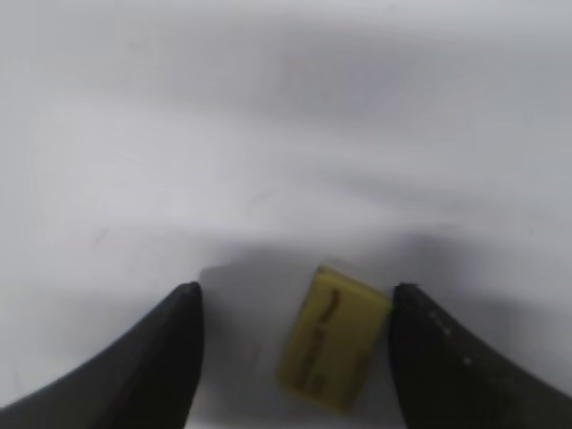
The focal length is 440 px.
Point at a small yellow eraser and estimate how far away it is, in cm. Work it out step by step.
Position in the image: (335, 349)
Endpoints: (309, 400), (358, 282)
Apparent size = √((358 - 309)² + (400 - 282)²) = 128 px
Real size ≈ 3.3 cm
Depth = focal length × real size / apparent size = 440 × 3.3 / 128 = 11.3 cm
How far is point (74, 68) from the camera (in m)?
0.125
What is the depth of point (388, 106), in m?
0.120
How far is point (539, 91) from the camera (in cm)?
11.8
